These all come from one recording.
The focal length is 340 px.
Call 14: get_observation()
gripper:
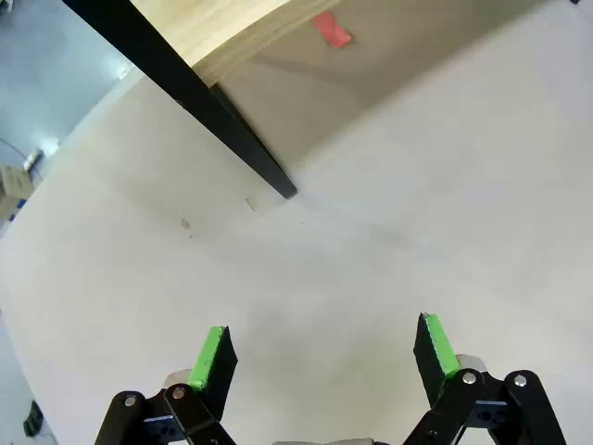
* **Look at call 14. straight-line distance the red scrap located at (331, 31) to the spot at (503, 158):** 7.5 inches.
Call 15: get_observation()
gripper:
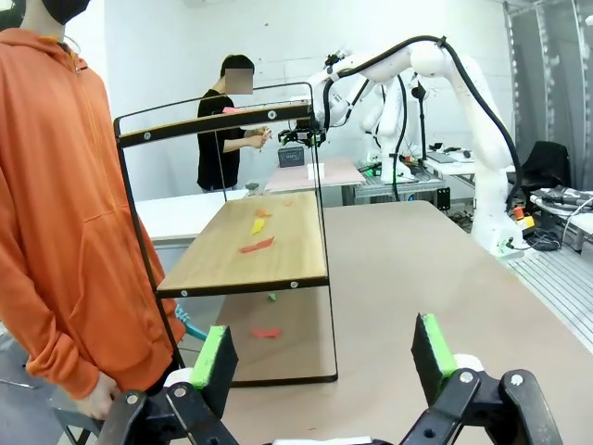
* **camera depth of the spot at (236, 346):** 19.9 inches.
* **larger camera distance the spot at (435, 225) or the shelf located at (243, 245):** The spot at (435, 225).
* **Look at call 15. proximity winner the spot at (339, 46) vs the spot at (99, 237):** The spot at (99, 237).
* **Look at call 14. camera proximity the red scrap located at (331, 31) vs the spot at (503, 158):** The spot at (503, 158).
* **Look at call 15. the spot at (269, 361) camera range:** 18.4 inches.
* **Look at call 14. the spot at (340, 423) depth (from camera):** 8.8 inches.
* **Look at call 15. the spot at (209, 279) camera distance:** 14.9 inches.
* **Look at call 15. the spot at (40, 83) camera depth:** 14.6 inches.
